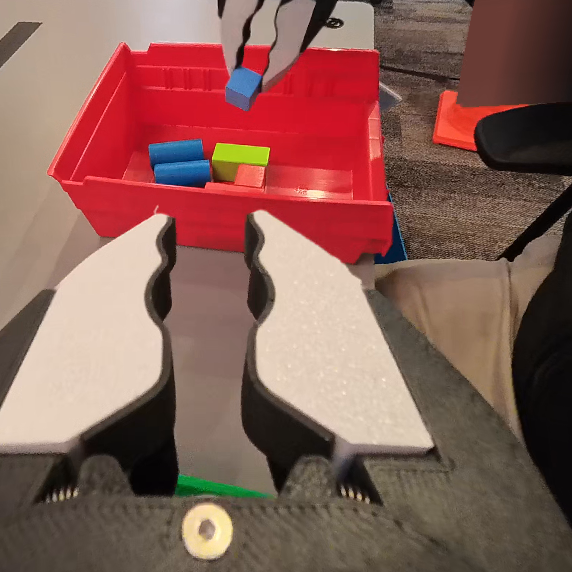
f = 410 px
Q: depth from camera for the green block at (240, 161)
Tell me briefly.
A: Roughly 42 centimeters.
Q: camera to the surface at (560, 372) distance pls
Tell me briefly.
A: 31 centimeters.
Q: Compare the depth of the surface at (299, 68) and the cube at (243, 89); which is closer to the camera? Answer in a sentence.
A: The closer one is the cube at (243, 89).
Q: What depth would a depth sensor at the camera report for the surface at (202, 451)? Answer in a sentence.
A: It's roughly 31 centimeters from the lens.
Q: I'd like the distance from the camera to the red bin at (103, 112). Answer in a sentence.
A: That's 38 centimeters.
